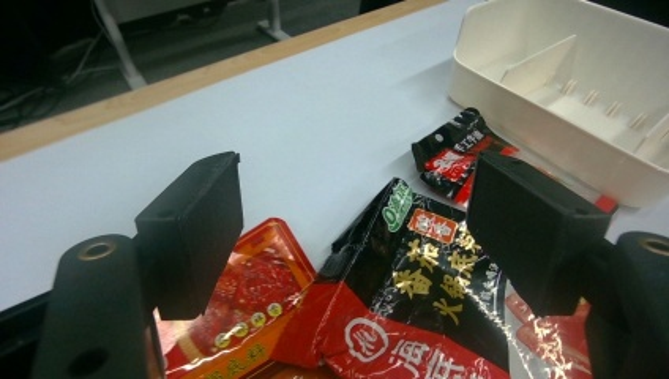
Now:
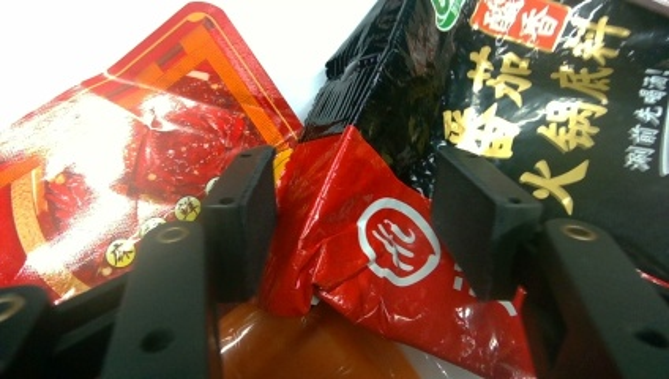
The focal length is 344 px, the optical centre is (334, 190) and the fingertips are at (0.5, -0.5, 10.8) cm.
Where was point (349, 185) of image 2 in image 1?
[341, 309]
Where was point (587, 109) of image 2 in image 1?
[461, 281]
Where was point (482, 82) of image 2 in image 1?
[414, 258]
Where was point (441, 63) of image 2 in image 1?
[392, 248]
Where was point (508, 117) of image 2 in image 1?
[427, 276]
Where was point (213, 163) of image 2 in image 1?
[272, 295]
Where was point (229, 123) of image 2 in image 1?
[282, 275]
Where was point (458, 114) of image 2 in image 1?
[401, 273]
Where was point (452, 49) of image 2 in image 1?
[398, 240]
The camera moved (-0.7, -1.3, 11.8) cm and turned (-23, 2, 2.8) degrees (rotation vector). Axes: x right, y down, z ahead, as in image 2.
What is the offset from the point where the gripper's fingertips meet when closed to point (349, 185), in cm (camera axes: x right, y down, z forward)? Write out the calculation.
Same point in image 1: (341, 309)
Lens distortion: small
Corrected for the turn = (341, 309) rotated by (23, -2, -2.8) degrees = (331, 166)
Shift in y = 166 - 185 = -19 px
Pixels from centre = 166 - 190 = -24 px
Depth = (focal length * move down - pixels from centre * move ahead) / shift = (344 * (-1.3) - (-24) * 11.8) / (-19) = (-447.2 - (-283.2)) / (-19) = -164 / (-19) = 8.6 cm
Right of the camera = (x - centre x) * depth / focal length = (349 - 334) * 8.6 / 344 = 0.4 cm
Down from the camera = (y - centre y) * depth / focal length = (185 - 190) * 8.6 / 344 = -0.1 cm
From the fingertips = (right, down, depth) - fingertips = (0.4, -0.1, 8.6) - (0.5, -0.5, 10.8) = (-0.1, 0.4, -2.2) cm
If I closed now, would that point be between the fingertips? yes
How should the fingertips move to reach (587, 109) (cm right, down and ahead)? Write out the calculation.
Same point in image 1: (461, 281)
Lens distortion: small
Corrected for the turn = (461, 281) rotated by (23, -2, -2.8) degrees = (446, 135)
Shift in x = 446 - 587 = -141 px
Pixels from centre = 446 - 334 = 112 px
Depth = (focal length * move right - pixels from centre * move ahead) / shift = (344 * (-0.7) - 112 * 11.8) / (-141) = (-240.8 - 1321.6) / (-141) = -1562.4 / (-141) = 11.1 cm
Right of the camera = (x - centre x) * depth / focal length = (587 - 334) * 11.1 / 344 = 8.2 cm
Down from the camera = (y - centre y) * depth / focal length = (109 - 190) * 11.1 / 344 = -2.6 cm
From the fingertips = (right, down, depth) - fingertips = (8.2, -2.6, 11.1) - (0.5, -0.5, 10.8) = (7.7, -2.1, 0.3) cm
If I closed now, would that point be between the fingertips? no
